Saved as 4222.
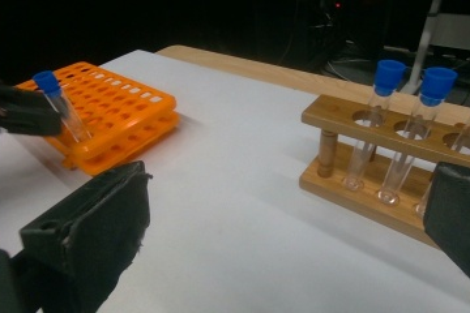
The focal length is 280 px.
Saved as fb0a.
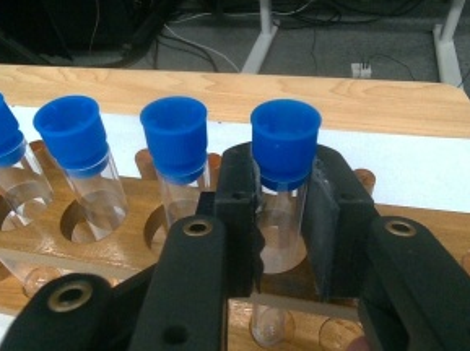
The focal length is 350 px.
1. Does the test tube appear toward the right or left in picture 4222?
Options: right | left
right
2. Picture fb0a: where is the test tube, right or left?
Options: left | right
left
